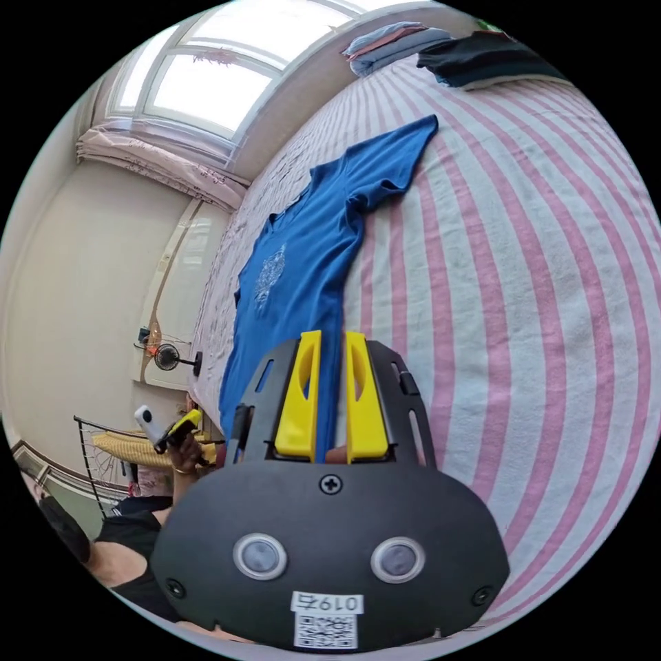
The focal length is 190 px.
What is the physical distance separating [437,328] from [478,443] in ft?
0.388

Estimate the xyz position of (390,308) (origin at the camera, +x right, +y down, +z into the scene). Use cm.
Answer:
(7.3, -3.4, 23.4)

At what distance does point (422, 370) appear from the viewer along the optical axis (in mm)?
186

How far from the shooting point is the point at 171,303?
2.007 m

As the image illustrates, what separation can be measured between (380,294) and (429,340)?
0.315ft

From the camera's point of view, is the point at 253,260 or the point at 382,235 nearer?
the point at 382,235

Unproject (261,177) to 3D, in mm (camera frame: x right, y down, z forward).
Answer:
(-856, -1909, 1791)

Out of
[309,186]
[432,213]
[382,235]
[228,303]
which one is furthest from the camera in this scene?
[228,303]

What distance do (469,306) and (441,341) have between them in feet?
0.146

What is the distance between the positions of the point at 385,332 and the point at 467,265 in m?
0.123

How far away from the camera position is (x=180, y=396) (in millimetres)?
2036

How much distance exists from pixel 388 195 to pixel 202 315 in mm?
2477

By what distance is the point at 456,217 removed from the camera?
178 mm

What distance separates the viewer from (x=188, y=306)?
2146 mm

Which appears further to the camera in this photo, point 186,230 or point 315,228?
point 186,230

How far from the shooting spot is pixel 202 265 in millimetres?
2283

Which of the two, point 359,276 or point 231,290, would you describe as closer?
point 359,276

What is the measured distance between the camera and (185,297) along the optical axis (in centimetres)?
212.6

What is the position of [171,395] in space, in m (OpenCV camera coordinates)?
(-2.135, 0.800, 1.961)

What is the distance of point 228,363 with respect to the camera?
72.4 cm

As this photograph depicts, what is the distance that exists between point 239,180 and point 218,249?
45.52 inches

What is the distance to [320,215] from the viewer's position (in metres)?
0.415

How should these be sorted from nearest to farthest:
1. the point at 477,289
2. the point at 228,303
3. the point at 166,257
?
the point at 477,289 < the point at 228,303 < the point at 166,257
